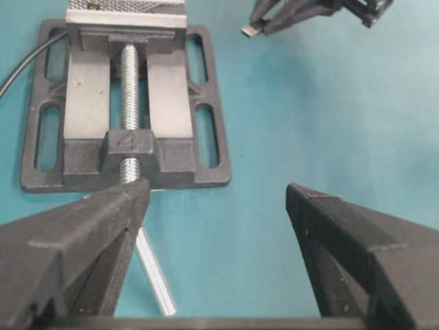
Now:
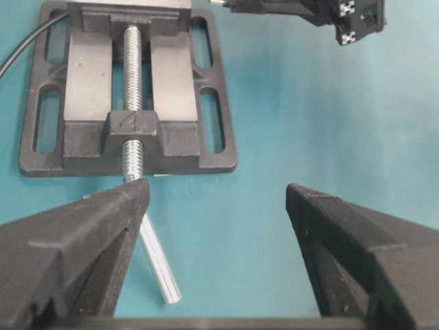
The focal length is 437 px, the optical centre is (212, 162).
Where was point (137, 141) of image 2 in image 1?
[134, 160]
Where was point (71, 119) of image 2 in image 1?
[71, 138]
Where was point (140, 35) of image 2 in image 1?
[137, 54]
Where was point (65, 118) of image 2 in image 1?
[65, 136]
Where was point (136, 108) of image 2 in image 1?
[133, 126]
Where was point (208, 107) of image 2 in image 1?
[203, 123]
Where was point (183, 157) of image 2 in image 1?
[179, 173]
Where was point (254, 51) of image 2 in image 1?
[248, 67]
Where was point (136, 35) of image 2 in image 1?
[133, 54]
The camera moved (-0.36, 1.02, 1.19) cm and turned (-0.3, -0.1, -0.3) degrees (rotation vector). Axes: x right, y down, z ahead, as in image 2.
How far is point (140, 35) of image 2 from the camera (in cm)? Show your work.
Same point in image 1: (137, 54)
Lens distortion: small
Without the rotation = (137, 54) rotated by (0.3, 0.1, 0.3) degrees = (138, 51)
Shift in y = 51 - 35 = 16 px
Pixels from centre = 51 - 162 = -111 px
Depth = (focal length · move down - pixels from centre · move ahead) / shift = (437 · 1.02 - (-111) · 1.19) / 16 = (445.74 - (-132.09)) / 16 = 577.83 / 16 = 36.1 cm
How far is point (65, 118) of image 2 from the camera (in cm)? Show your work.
Same point in image 1: (65, 136)
Lens distortion: small
Without the rotation = (65, 136) rotated by (0.3, 0.1, 0.3) degrees = (66, 133)
Shift in y = 133 - 118 = 15 px
Pixels from centre = 133 - 162 = -29 px
Depth = (focal length · move down - pixels from centre · move ahead) / shift = (437 · 1.02 - (-29) · 1.19) / 15 = (445.74 - (-34.51)) / 15 = 480.25 / 15 = 32.0 cm
